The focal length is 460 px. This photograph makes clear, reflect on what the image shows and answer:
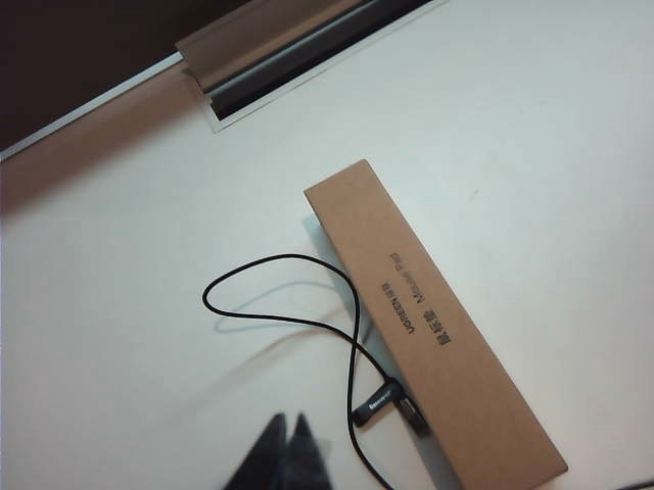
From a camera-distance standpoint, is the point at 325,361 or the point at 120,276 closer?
the point at 325,361

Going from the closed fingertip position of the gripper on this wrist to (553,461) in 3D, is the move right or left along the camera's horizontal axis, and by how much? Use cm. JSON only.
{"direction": "right", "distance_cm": 14.7}

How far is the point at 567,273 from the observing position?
1.355 ft

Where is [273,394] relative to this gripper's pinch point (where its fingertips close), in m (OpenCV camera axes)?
(-0.047, 0.097, 0.325)

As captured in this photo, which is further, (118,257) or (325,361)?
(118,257)

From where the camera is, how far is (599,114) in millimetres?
477

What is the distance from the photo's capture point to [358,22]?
0.616 metres

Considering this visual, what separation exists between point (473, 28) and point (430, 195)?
0.242 meters

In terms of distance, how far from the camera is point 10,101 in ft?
1.941

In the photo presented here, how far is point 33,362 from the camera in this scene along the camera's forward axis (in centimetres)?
49.2

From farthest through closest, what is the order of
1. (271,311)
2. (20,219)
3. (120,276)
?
(20,219)
(120,276)
(271,311)

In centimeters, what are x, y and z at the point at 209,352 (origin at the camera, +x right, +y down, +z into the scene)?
(-12.2, 10.4, 45.2)

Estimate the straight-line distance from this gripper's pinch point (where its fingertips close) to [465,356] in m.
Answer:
0.265

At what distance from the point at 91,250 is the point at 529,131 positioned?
506 mm

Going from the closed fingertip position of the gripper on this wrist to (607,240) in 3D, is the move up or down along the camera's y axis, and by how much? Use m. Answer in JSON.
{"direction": "up", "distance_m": 0.043}

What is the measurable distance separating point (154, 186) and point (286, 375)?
29.5cm

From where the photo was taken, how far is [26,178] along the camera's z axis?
62.2 centimetres

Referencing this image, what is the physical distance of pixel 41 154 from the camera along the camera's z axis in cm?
63.6

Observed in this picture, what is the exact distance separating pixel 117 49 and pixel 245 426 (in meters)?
0.500

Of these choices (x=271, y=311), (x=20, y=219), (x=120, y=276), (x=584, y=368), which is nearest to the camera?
(x=584, y=368)

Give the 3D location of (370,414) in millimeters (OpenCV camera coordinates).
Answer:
(29, 140, 384)

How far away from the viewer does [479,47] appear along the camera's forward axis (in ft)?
1.807

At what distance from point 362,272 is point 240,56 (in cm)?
40.8

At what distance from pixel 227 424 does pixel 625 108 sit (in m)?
0.496

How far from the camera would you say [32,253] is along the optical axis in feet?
1.838

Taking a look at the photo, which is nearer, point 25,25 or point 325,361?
point 325,361

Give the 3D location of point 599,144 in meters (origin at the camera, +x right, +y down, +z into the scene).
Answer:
(0.261, -0.101, 0.462)
